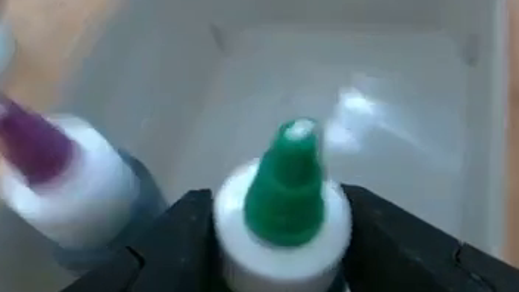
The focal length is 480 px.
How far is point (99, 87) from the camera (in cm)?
18.3
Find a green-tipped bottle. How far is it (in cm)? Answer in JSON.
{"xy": [285, 232], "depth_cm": 8.2}
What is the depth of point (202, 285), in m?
0.086
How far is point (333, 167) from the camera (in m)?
0.194
